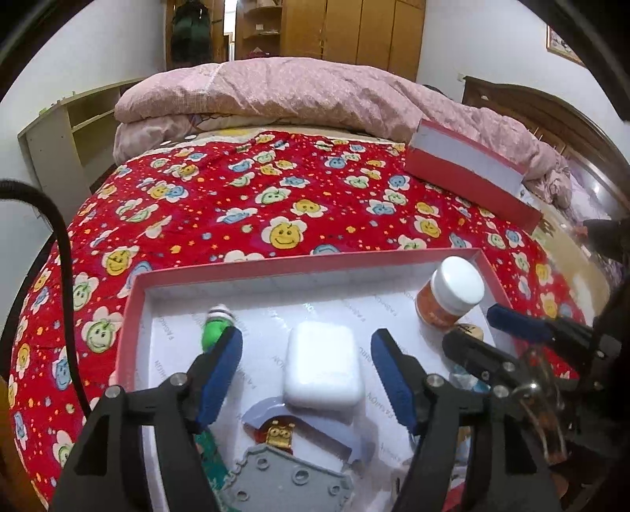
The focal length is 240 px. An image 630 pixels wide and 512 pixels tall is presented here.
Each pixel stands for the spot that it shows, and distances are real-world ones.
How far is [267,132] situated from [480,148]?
1.482ft

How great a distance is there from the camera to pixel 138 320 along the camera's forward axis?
12.7 cm

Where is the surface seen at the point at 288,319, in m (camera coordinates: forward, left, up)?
(0.160, 0.011, -0.034)

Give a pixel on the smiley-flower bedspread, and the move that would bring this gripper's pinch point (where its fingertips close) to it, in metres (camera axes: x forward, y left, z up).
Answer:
(252,189), offset (0.137, 0.061, 0.128)

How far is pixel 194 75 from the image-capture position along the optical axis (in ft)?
1.558

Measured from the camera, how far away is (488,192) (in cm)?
29.8

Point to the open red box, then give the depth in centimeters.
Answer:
[134, 299], 12.6 centimeters

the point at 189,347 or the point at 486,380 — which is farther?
the point at 189,347

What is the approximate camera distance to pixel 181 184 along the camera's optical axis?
0.277 m

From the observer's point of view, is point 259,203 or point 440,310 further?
point 259,203

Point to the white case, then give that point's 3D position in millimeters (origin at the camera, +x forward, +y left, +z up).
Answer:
(323,368), at (114, -9, -50)

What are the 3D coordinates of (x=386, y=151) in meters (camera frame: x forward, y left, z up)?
(0.430, -0.164, 0.239)

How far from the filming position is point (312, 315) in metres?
0.164

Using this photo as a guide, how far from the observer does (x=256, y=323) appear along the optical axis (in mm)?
156

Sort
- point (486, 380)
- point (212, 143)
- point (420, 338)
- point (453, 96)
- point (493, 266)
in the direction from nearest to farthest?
1. point (486, 380)
2. point (420, 338)
3. point (493, 266)
4. point (212, 143)
5. point (453, 96)

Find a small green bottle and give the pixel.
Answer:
(217, 329)

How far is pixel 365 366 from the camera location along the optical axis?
0.146m

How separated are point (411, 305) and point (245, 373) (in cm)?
13.1

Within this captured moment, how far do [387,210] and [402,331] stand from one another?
0.147 metres

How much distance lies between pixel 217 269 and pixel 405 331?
13.8 centimetres

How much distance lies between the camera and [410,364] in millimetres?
84
